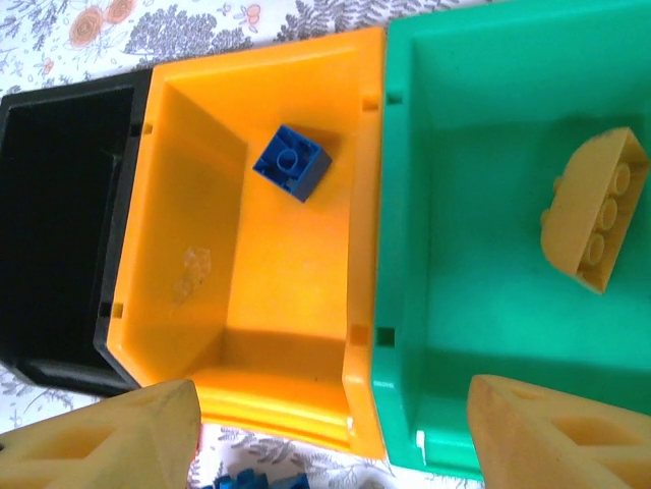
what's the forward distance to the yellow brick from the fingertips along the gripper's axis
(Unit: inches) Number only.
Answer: 3.0
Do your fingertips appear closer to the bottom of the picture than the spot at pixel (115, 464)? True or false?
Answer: False.
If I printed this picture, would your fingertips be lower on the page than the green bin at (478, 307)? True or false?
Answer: True.
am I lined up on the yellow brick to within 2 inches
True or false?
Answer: False.
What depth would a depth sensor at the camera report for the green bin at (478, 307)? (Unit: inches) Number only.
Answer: 7.8
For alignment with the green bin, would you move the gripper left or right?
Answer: right
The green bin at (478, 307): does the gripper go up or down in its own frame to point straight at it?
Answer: down
